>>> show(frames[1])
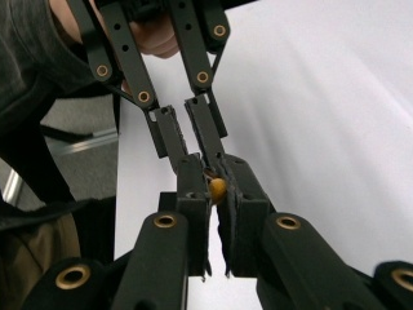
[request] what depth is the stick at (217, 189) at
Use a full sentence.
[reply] The stick at (217, 189) appears at a camera distance of 9.1 cm.
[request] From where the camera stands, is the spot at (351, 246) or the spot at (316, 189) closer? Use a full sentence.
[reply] Between the spot at (351, 246) and the spot at (316, 189), the one that comes first in depth is the spot at (351, 246).
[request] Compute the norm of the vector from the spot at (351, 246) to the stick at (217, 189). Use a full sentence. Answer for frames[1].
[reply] The 3D distance between the spot at (351, 246) and the stick at (217, 189) comes to 15.5 cm.
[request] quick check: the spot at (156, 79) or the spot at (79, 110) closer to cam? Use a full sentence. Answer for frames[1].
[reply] Between the spot at (156, 79) and the spot at (79, 110), the one that comes first in depth is the spot at (156, 79).
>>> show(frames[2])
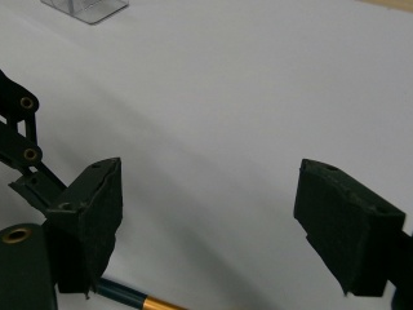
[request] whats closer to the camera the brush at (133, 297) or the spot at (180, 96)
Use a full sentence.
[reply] Looking at the brush at (133, 297) and the spot at (180, 96), what sits nearer the lens is the brush at (133, 297).
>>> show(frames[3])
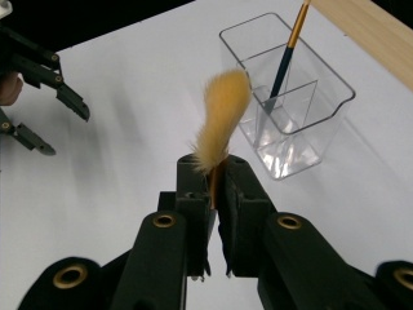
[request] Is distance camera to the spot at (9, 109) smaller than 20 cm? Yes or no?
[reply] No.
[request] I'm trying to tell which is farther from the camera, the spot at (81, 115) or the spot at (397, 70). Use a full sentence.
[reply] In this photo, of the spot at (81, 115) and the spot at (397, 70), the more distant one is the spot at (397, 70).
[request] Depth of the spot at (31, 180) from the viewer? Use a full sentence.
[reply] Along the camera's viewing axis, the spot at (31, 180) is 33.5 cm out.
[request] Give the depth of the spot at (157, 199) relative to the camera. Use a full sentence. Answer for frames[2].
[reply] In camera coordinates, the spot at (157, 199) has a depth of 17.6 cm.
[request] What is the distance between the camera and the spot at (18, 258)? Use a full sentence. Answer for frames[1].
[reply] Measured from the camera, the spot at (18, 258) is 33.0 cm away.
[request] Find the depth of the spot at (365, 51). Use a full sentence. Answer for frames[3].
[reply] The distance between the lens and the spot at (365, 51) is 42.3 cm.
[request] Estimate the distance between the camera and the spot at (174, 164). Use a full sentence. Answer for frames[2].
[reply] Measured from the camera, the spot at (174, 164) is 19.2 cm away.
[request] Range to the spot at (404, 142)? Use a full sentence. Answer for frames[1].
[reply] The range from the camera to the spot at (404, 142) is 24.2 cm.
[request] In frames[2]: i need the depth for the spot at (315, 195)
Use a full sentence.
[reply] Measured from the camera, the spot at (315, 195) is 9.0 cm away.
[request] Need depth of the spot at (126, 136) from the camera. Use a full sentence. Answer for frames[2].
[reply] From the lens, the spot at (126, 136) is about 20.9 cm away.
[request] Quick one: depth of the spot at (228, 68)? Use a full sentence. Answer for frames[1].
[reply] The estimated depth of the spot at (228, 68) from the camera is 34.8 cm.
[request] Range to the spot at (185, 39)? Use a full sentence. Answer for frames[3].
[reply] The z-distance from the camera to the spot at (185, 39) is 43.9 cm.
